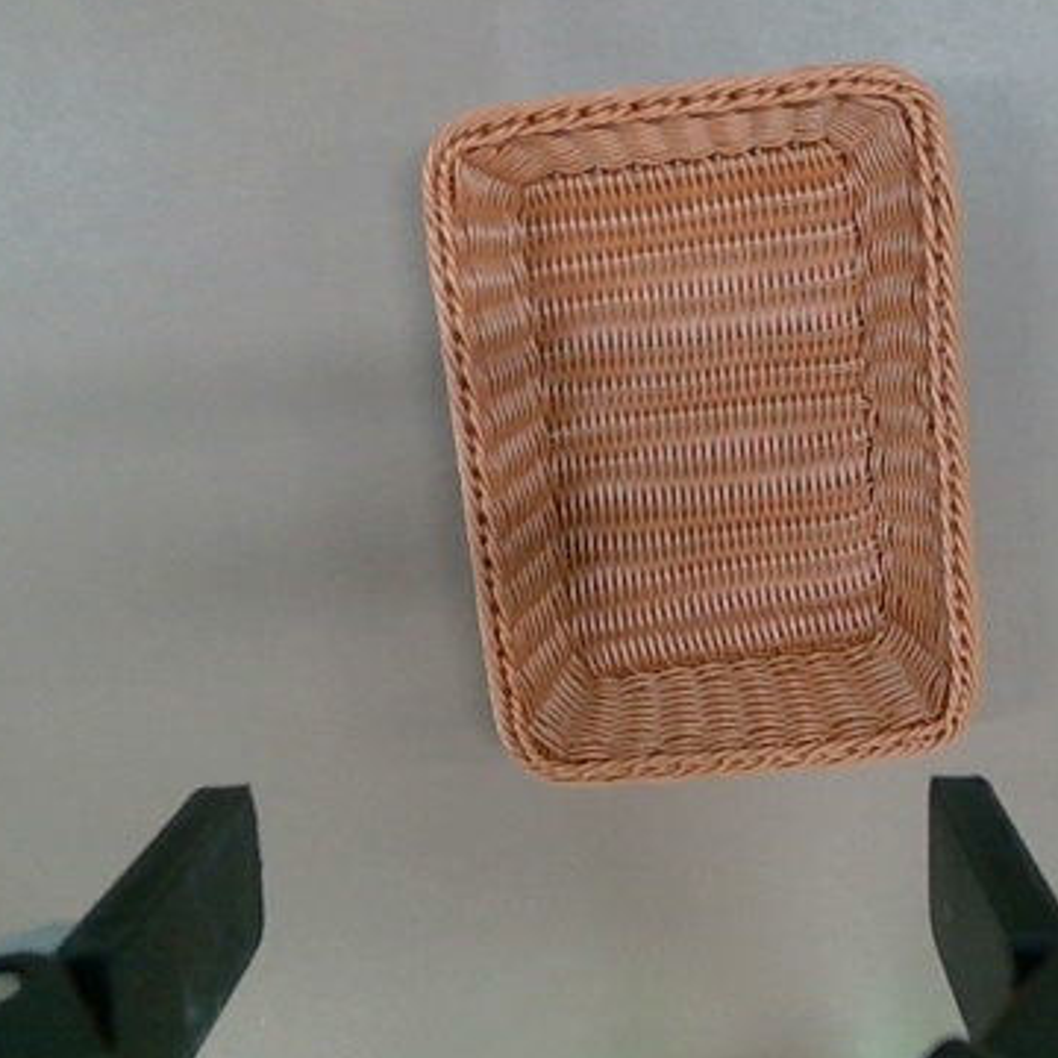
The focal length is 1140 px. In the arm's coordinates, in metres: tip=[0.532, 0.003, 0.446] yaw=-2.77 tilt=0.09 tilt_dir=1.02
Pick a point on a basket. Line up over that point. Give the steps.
Basket: pixel (712, 430)
Spot straight below the gripper: (701, 359)
Error right in the image: about 0.005 m
Error up in the image: about -0.039 m
Image right, in the arm's axes = (cos(yaw), sin(yaw)) = (cos(-2.77), sin(-2.77)) = (-0.932, -0.363)
Image up, in the arm's axes = (-sin(yaw), cos(yaw)) = (0.363, -0.932)
Move = error right * image right + error up * image up = 0.005 * (-0.932, -0.363) + (-0.039) * (0.363, -0.932) = (-0.019, 0.035) m
New position = tip + move = (0.532, 0.003) + (-0.019, 0.035) = (0.513, 0.038) m
Length of the move = sqrt((-0.019)^2 + 0.035^2) = 0.040 m
Lined up already (within 0.02 m)? 0.040 >= 0.02, so no
